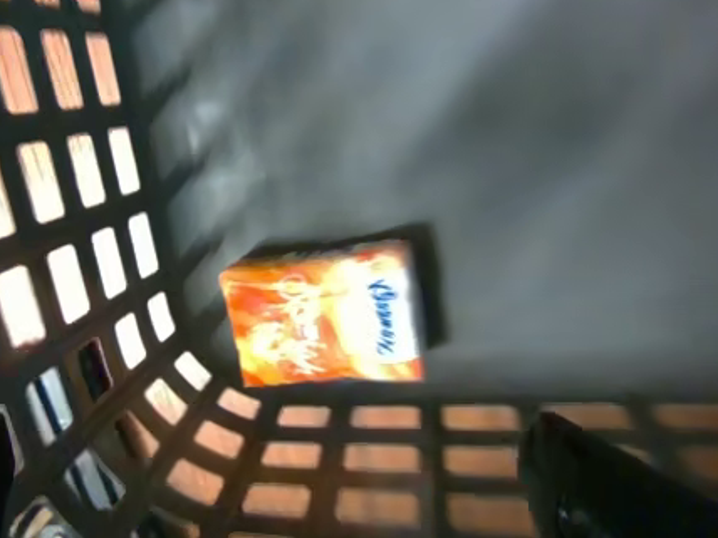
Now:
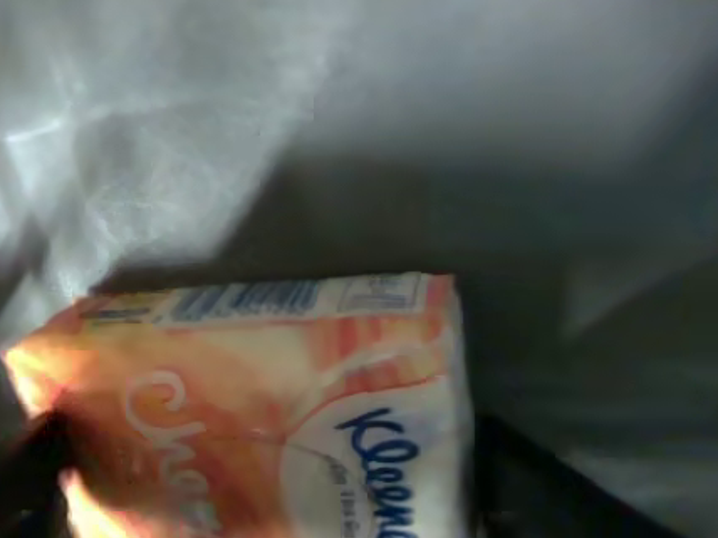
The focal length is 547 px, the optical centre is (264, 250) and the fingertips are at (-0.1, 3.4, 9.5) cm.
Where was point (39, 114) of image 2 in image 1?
[231, 175]
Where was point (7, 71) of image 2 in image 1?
[221, 157]
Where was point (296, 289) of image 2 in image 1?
[342, 248]
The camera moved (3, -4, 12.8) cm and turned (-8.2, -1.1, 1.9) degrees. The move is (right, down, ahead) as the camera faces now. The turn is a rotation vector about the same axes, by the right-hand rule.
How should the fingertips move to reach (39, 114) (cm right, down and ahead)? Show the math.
In image 1: (231, 175)
Lens distortion: small
With the camera's turn undone = (231, 175) rotated by (8.2, 1.1, -1.9) degrees = (237, 94)
Disparity in x = 237 - 39 = 198 px
Pixels from centre = 237 - 264 = -27 px
Depth = (focal length * move right - pixels from centre * move ahead) / disparity = (547 * 3 - (-27) * 12.8) / 198 = (1641 - (-345.6)) / 198 = 1986.6 / 198 = 10.0 cm
Right of the camera = (x - centre x) * depth / focal length = (39 - 264) * 10.0 / 547 = -4.1 cm
Down from the camera = (y - centre y) * depth / focal length = (114 - 250) * 10.0 / 547 = -2.5 cm
Offset = (right, down, depth) - fingertips = (-4.1, -2.5, 10.0) - (-0.1, 3.4, 9.5) = (-4.0, -5.9, 0.5) cm
Would the fingertips close on that exact spot? no
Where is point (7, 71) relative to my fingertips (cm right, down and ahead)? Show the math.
In image 1: (221, 157)
Lens distortion: small
With the camera's turn undone = (221, 157) rotated by (8.2, 1.1, -1.9) degrees = (226, 75)
Disparity in x = 226 - 7 = 219 px
Pixels from centre = 226 - 264 = -38 px
Depth = (focal length * move right - pixels from centre * move ahead) / disparity = (547 * 3 - (-38) * 12.8) / 219 = (1641 - (-486.4)) / 219 = 2127.4 / 219 = 9.7 cm
Right of the camera = (x - centre x) * depth / focal length = (7 - 264) * 9.7 / 547 = -4.6 cm
Down from the camera = (y - centre y) * depth / focal length = (71 - 250) * 9.7 / 547 = -3.2 cm
Offset = (right, down, depth) - fingertips = (-4.6, -3.2, 9.7) - (-0.1, 3.4, 9.5) = (-4.5, -6.6, 0.2) cm
Would the fingertips close on that exact spot? no
